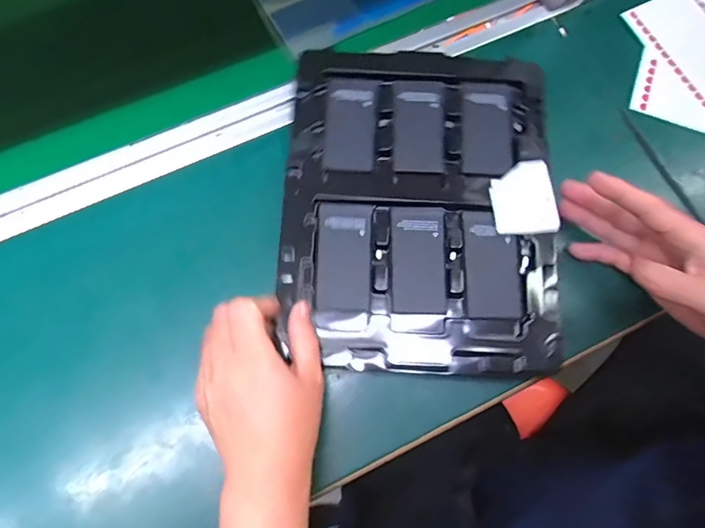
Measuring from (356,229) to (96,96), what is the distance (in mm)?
341

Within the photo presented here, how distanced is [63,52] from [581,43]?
0.516 meters

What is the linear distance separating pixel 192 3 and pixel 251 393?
1.229ft

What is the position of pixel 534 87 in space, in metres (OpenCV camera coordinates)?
(0.159, -0.154, 0.399)

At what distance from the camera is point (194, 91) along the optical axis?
19.26 inches

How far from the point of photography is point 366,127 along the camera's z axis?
1.272 feet

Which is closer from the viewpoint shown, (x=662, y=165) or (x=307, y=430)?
(x=307, y=430)

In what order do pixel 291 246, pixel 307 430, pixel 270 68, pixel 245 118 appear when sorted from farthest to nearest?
1. pixel 270 68
2. pixel 245 118
3. pixel 291 246
4. pixel 307 430

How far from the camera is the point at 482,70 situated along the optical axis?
41.3 cm

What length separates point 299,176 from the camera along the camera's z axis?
1.255ft

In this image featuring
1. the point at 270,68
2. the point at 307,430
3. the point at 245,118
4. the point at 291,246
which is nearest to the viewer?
the point at 307,430

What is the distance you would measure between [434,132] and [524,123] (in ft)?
0.275

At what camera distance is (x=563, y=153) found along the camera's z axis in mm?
490

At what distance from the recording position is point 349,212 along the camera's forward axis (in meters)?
0.371

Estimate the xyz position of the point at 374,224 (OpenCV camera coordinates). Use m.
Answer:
(0.018, -0.032, 0.367)

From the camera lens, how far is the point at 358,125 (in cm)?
38.8

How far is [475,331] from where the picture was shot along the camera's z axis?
0.346m

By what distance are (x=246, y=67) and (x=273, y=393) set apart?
1.109 ft

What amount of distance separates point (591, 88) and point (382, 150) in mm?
237

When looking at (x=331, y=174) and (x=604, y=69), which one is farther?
(x=604, y=69)

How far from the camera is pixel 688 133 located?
43.8 cm

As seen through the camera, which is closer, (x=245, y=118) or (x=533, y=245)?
(x=533, y=245)

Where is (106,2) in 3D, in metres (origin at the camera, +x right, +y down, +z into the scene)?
(-0.239, -0.253, 0.443)
